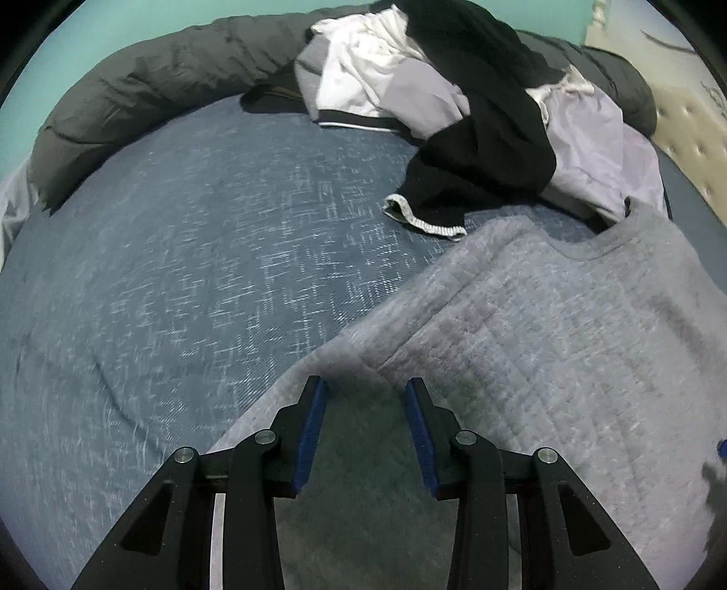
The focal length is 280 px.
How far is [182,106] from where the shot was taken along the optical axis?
1.032 feet

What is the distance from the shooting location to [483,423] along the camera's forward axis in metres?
0.112

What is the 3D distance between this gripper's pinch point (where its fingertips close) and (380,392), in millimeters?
15

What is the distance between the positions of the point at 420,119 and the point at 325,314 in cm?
21.8

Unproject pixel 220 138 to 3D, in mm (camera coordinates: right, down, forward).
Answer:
(-183, -220, 275)

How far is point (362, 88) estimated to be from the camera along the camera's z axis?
248 millimetres

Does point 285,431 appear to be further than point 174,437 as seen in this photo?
No

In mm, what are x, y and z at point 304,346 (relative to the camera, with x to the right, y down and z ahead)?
(-31, 19, 143)

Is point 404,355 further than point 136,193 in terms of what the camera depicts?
No

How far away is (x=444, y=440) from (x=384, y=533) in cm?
6.2

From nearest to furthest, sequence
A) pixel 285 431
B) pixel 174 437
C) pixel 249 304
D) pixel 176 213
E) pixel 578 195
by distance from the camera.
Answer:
pixel 285 431, pixel 174 437, pixel 249 304, pixel 578 195, pixel 176 213

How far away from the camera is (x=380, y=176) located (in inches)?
8.48

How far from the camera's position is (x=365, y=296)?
6.21 inches

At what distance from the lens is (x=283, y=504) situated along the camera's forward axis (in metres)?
0.101

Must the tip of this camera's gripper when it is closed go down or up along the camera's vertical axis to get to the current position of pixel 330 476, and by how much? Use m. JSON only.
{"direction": "down", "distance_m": 0.039}

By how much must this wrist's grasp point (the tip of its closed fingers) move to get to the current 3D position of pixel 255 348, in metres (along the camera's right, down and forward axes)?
(-0.058, -0.014, 0.011)

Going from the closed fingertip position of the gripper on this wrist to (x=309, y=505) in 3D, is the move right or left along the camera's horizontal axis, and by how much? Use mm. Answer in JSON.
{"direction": "left", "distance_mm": 24}

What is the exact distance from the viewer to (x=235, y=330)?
147 millimetres

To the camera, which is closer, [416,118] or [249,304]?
[249,304]

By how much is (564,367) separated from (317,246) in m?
0.168

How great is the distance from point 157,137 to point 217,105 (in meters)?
0.115

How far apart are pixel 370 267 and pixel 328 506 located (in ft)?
0.433

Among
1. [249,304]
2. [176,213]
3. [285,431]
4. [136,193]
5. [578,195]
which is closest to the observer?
[285,431]

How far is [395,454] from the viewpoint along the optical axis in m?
0.110

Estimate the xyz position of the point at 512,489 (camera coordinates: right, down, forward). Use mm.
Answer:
(43, 52, 61)

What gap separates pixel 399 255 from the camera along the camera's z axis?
0.566 feet
